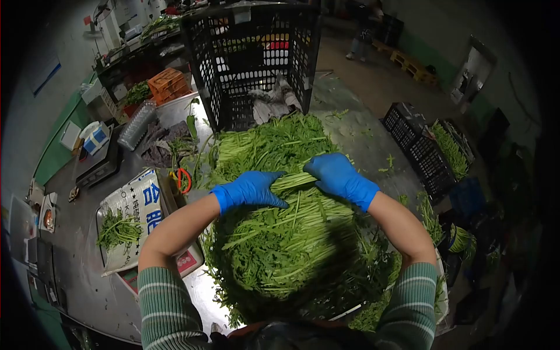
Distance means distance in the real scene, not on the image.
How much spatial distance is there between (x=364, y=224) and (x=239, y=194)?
0.419 metres

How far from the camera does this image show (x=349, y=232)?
39.6 centimetres

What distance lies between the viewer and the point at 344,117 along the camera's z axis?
29.28 inches

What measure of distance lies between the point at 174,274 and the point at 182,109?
0.826m

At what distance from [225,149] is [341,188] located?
0.371m

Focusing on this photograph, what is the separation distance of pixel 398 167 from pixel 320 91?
1.777 feet

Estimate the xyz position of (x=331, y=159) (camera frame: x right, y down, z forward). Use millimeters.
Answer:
(109, -35, 330)

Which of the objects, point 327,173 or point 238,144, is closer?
point 327,173

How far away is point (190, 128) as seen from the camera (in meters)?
0.713

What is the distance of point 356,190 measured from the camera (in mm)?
299

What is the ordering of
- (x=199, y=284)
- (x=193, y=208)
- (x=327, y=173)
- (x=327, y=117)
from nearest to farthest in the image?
(x=193, y=208), (x=327, y=173), (x=199, y=284), (x=327, y=117)

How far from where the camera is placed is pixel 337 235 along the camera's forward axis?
1.276 feet

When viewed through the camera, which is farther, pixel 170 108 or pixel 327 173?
pixel 170 108

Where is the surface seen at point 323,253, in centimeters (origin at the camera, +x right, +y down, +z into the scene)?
(11.2, 17.0, 37.2)

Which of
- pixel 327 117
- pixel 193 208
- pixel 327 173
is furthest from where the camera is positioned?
pixel 327 117

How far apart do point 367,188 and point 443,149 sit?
1171 millimetres

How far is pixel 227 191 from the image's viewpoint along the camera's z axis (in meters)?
0.307

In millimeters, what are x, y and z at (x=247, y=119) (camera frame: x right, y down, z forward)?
(-113, -245, 711)

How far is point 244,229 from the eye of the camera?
398 mm

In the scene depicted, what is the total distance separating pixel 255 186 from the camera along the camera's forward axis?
336 mm

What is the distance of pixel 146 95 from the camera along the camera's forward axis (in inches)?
64.90

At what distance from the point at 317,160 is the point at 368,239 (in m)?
0.349

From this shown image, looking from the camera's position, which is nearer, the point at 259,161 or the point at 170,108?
the point at 259,161
